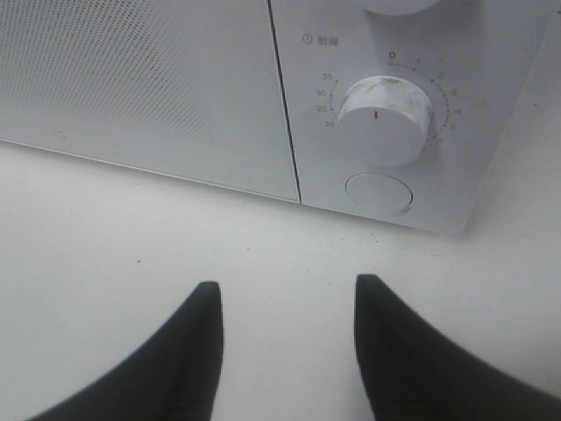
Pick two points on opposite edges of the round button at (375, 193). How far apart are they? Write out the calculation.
Real span ≈ 3.5 cm
Endpoints: (345, 184), (410, 204)
Apparent span = sqrt((410 - 345)^2 + (204 - 184)^2) = 68 px
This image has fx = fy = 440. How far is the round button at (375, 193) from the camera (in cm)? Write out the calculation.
Depth = focal length * real span / apparent span = 440 * 3.5 / 68 = 22.6 cm
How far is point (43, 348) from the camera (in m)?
0.252
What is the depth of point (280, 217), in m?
0.283
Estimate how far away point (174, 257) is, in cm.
27.5
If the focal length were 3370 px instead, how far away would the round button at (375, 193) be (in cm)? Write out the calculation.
Depth = focal length * real span / apparent span = 3370 * 3.5 / 68 = 173.5 cm
